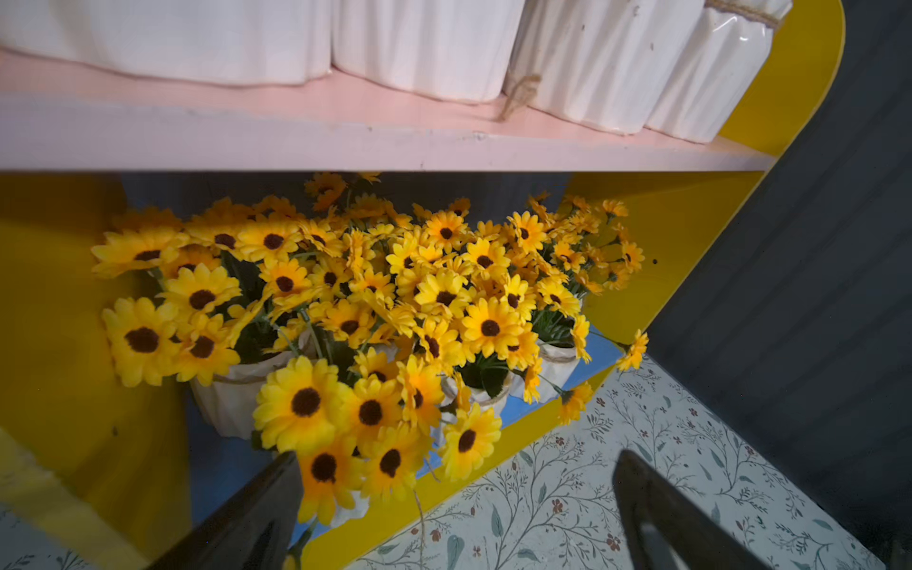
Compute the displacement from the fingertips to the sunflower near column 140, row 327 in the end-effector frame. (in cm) left: 14.5, up: 0.5 and forward: 6.1
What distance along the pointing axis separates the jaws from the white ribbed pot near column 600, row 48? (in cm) 11.3
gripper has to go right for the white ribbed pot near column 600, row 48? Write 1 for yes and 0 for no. 1
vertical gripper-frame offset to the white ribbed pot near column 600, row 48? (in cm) up: 11.2
